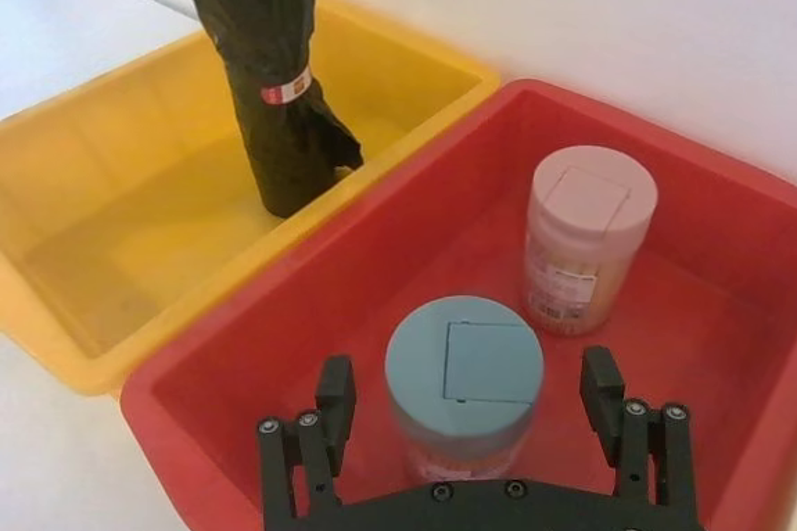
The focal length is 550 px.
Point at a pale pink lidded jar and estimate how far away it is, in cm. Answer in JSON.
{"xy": [587, 239], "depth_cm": 20.9}
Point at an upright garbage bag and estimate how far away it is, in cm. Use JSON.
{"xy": [262, 75], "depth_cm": 24.3}
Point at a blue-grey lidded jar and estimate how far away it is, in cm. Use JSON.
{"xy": [463, 383], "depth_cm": 16.3}
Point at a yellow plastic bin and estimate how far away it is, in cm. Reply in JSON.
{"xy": [125, 193], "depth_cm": 33.4}
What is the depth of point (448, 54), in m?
0.312
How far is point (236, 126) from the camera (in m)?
0.370
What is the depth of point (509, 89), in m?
0.286
